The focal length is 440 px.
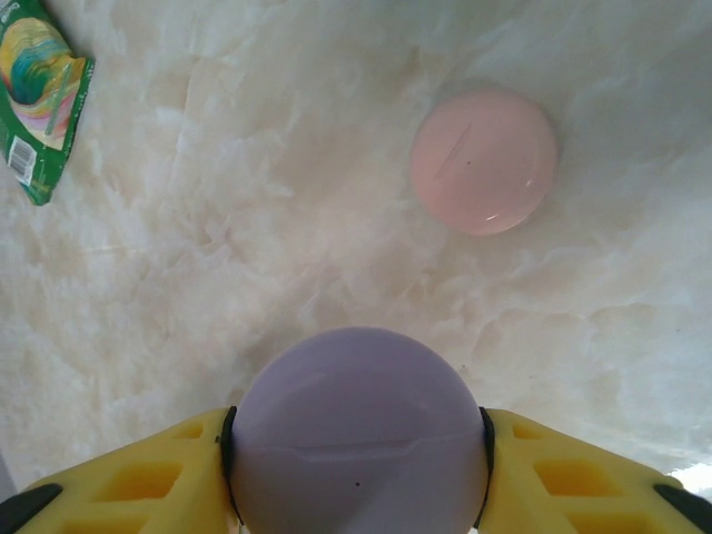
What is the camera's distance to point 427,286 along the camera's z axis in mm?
183

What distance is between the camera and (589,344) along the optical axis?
153 mm

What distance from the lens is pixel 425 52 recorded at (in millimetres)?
165

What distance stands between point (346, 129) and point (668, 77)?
0.115 metres

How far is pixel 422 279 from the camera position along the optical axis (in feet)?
0.604

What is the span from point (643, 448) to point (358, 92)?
0.563ft

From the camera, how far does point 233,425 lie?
83 millimetres

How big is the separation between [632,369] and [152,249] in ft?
0.898

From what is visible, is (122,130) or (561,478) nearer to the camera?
(561,478)

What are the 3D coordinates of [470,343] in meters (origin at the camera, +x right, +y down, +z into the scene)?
(0.046, 0.029, 0.178)

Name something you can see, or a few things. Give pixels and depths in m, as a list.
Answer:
- closed pink case [483,161]: 0.141 m
- round lavender charging case [356,439]: 0.075 m

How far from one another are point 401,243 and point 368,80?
2.70 inches

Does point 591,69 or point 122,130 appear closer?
point 591,69

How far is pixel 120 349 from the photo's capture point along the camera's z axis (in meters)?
0.341

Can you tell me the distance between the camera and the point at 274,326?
0.785 feet

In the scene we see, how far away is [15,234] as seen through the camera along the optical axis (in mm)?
413

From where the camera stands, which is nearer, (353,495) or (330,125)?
(353,495)

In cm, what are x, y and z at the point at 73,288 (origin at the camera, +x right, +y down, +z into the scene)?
(-23.8, 1.4, 36.6)
